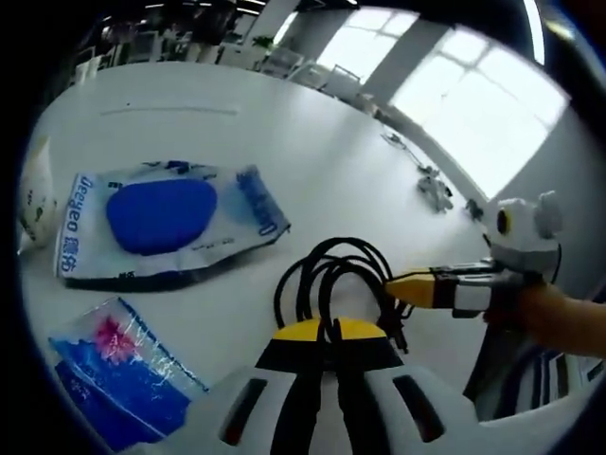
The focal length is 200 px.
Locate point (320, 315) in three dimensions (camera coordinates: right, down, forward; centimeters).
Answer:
(-0.2, 6.2, 14.5)

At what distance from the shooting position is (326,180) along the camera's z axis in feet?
0.968

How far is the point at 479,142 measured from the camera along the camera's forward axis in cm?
143.4

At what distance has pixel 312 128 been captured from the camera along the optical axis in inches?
16.53

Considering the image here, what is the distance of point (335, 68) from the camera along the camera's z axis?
60.77 inches

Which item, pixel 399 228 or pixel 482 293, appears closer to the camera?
pixel 482 293

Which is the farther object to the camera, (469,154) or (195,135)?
(469,154)

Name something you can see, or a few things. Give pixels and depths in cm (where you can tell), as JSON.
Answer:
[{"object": "white desk", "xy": [312, 162], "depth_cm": 31.1}, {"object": "coiled black rubbery cable", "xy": [329, 283]}, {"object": "small white crumpled paper bag", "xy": [33, 203]}, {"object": "pink splash", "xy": [115, 338]}]

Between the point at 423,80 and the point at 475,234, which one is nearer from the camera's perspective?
the point at 475,234

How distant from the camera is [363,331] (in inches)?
3.68

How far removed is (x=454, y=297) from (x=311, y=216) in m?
0.169

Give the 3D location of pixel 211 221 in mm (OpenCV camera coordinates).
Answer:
(-93, -10, 149)

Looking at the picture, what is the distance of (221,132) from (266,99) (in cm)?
27.3

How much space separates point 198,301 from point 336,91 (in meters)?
2.285

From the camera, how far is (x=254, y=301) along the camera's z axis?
5.38 inches

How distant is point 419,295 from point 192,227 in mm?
194

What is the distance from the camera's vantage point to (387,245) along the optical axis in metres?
0.270

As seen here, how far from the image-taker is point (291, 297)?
154 millimetres
